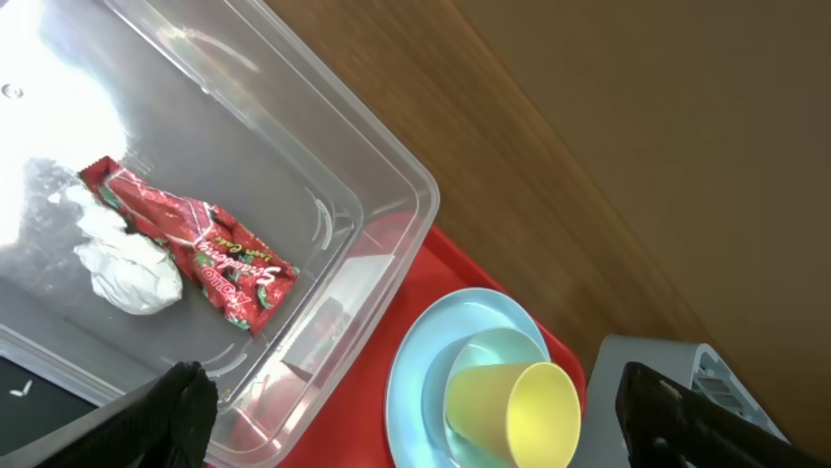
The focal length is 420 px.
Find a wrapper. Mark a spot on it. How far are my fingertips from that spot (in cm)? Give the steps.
Where the fingertips would meet: pixel (412, 384), depth ≈ 9.5 cm
Wrapper: pixel (196, 247), depth ≈ 26.2 cm
Ahead = object depth − fingertip depth = 26.2 − 9.5 = 16.7 cm
Right of the fingertips ≈ -13.6 cm
Down from the fingertips ≈ -2.6 cm
Straight-line distance = √(ahead² + right² + down²) = √(16.7² + (-13.6)² + (-2.6)²) = 21.7 cm
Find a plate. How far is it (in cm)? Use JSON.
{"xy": [418, 358], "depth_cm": 34.7}
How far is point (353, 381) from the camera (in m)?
0.316
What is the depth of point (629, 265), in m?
0.552
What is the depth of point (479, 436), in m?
0.292
